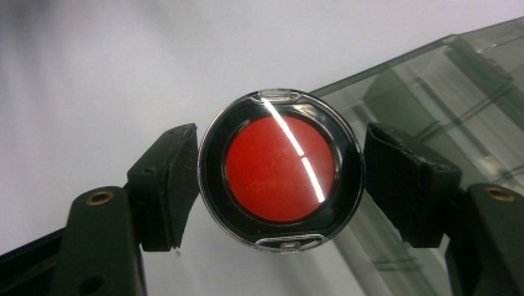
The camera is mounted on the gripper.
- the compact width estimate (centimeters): 5.4
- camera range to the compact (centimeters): 8.8
